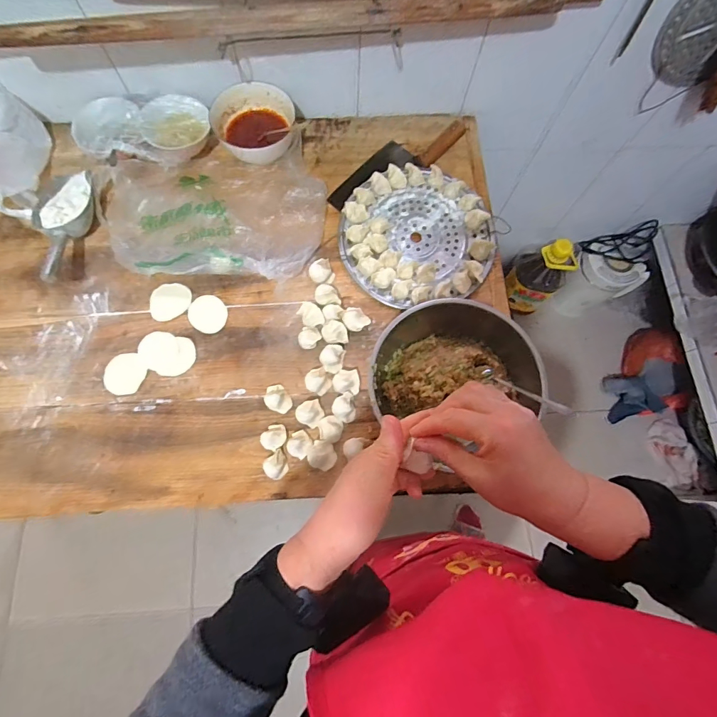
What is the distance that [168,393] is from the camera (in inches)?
24.10

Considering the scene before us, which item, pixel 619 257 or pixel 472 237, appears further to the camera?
pixel 619 257

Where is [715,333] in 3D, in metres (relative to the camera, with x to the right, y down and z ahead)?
(0.927, -0.065, 1.034)

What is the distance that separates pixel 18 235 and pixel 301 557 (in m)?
0.764

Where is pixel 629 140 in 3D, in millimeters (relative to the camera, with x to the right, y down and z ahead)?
(594, -477, 873)

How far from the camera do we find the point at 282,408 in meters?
0.595

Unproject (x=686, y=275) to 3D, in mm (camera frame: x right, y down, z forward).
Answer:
(933, -236, 1134)

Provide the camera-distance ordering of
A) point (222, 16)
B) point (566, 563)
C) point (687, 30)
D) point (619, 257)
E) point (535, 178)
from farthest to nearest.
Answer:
point (619, 257) → point (535, 178) → point (687, 30) → point (222, 16) → point (566, 563)

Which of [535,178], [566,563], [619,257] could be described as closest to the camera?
[566,563]

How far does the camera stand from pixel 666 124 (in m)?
0.837

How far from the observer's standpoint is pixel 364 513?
0.934ft

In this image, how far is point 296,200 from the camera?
27.01 inches

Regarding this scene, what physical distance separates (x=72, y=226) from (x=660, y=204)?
138.4 centimetres

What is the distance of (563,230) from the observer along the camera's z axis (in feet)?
3.945

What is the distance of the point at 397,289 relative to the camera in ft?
2.141

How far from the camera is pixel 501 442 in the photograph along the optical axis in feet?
0.935

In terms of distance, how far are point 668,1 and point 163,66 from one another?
806mm

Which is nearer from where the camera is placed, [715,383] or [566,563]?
[566,563]

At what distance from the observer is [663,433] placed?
4.169 ft

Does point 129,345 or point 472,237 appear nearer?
point 129,345

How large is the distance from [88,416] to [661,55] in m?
1.111

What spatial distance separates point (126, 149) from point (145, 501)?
572 millimetres

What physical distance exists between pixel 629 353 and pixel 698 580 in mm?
1271
